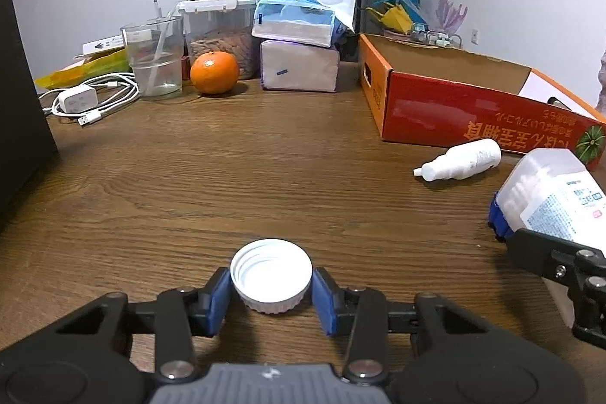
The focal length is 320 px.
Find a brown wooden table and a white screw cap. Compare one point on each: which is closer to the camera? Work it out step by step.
Brown wooden table: pixel (231, 167), depth ≈ 26.9 cm
White screw cap: pixel (271, 280), depth ≈ 15.7 cm
Compare the depths: 15.7 < 26.9
Closer: white screw cap
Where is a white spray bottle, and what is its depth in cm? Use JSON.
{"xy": [462, 166], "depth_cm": 23.3}
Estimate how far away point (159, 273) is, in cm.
18.1
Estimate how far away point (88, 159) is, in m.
0.292
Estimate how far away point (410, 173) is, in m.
0.258
